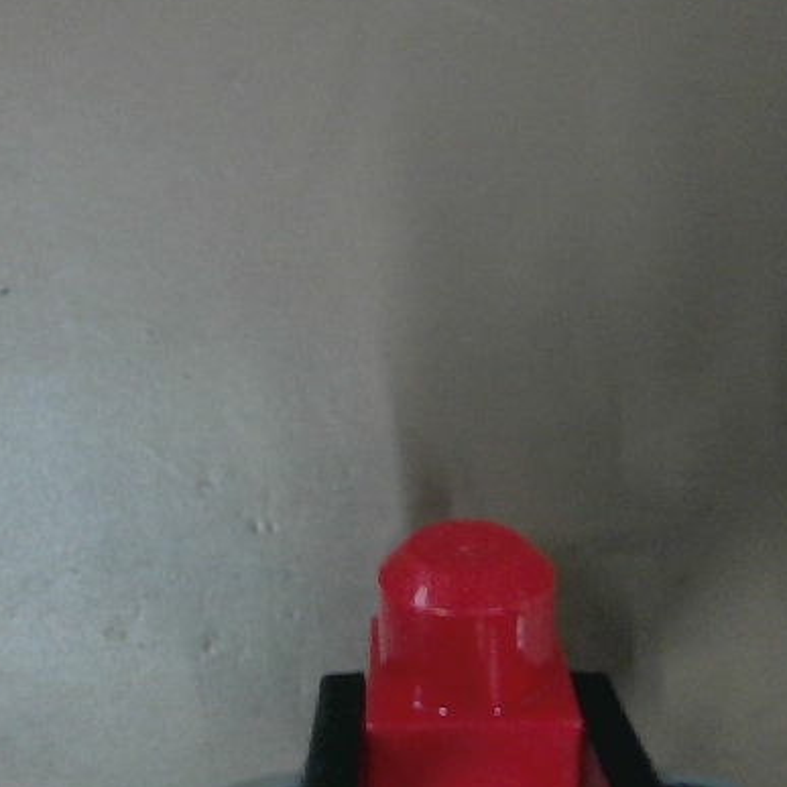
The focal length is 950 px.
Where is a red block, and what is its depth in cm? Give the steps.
Pixel: (474, 716)
Edge pixels: (367, 701), (576, 701)
Apparent span = 576 − 367 = 209 px
Real span ≈ 3.1 cm
Distance = focal length × real span ÷ apparent span = 950 × 3.1 ÷ 209 = 14.1 cm
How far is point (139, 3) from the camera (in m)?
0.14
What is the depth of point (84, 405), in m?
0.16
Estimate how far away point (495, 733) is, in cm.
13.5
